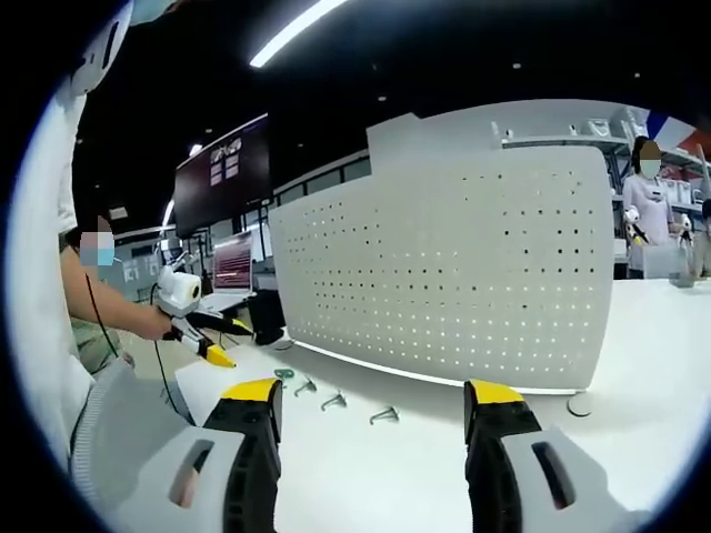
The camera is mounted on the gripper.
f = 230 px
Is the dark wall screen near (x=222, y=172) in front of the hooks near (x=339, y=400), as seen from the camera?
No.
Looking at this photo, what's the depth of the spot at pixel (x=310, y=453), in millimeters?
243 millimeters.
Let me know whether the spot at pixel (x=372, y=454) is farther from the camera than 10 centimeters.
Yes.
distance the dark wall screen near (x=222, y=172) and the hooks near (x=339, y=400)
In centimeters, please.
86.0 centimeters.
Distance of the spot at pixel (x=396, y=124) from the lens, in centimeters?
268.1 centimeters.
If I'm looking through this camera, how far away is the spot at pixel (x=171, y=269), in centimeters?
29.2 centimeters.
